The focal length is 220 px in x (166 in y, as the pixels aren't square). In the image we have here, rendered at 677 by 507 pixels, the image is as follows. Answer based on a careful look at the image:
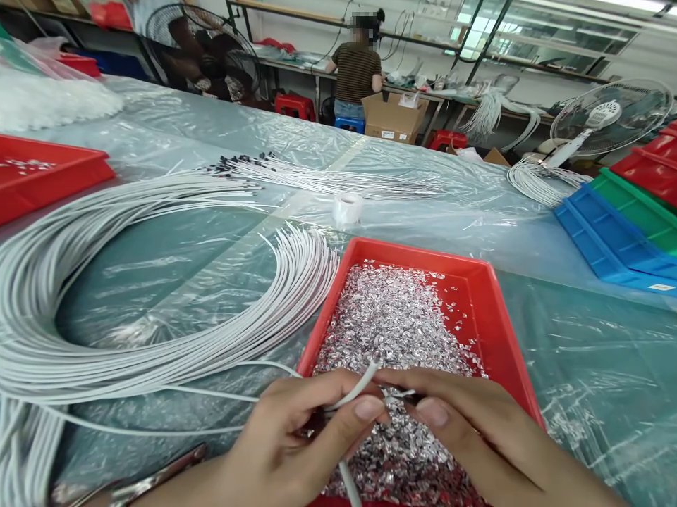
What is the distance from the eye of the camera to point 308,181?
594 millimetres

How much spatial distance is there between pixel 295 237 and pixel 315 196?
0.663 ft

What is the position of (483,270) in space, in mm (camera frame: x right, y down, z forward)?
(246, 39, 346)

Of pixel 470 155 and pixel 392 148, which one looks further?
pixel 470 155

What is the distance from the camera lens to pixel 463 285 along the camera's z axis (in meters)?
0.378

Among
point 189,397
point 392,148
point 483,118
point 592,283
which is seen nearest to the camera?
point 189,397

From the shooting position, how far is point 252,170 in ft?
1.940

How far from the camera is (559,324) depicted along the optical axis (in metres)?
0.328

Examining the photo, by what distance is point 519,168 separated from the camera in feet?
2.392

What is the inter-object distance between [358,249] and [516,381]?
0.998 ft

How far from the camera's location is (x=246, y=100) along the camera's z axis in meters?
2.820

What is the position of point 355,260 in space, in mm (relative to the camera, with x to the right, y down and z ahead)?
(33, 17, 399)

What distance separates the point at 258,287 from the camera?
35.3 cm

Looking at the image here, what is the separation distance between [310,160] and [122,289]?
60.2 centimetres

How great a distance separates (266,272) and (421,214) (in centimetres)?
40.0

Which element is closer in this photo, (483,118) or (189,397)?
(189,397)

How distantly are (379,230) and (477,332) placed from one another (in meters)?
0.307

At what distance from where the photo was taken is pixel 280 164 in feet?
2.106

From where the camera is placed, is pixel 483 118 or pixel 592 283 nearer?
pixel 592 283

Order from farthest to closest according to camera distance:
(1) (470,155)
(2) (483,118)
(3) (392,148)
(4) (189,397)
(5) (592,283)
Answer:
(2) (483,118), (1) (470,155), (3) (392,148), (5) (592,283), (4) (189,397)

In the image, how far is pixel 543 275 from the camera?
1.339 feet

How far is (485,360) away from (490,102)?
250.9cm

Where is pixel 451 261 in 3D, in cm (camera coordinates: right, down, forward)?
(20.0, 1.9, 36.8)
